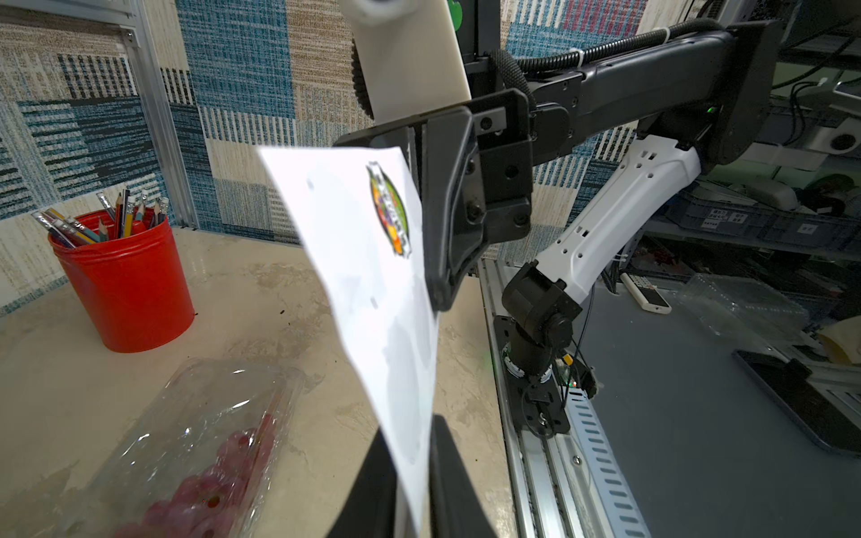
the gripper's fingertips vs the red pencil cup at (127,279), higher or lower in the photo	Lower
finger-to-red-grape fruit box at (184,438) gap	36.0 centimetres
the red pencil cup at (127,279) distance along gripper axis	25.1 centimetres
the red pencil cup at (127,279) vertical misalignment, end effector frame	Down: 9.4 centimetres
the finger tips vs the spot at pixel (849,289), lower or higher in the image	Lower
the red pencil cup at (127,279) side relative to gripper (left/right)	Left
